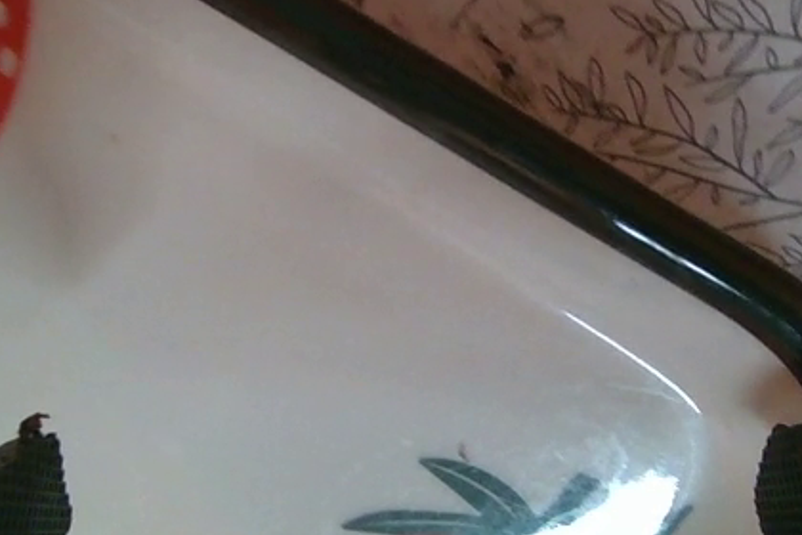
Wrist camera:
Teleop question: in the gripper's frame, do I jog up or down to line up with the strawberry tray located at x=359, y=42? Up
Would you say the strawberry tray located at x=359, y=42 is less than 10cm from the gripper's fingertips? Yes
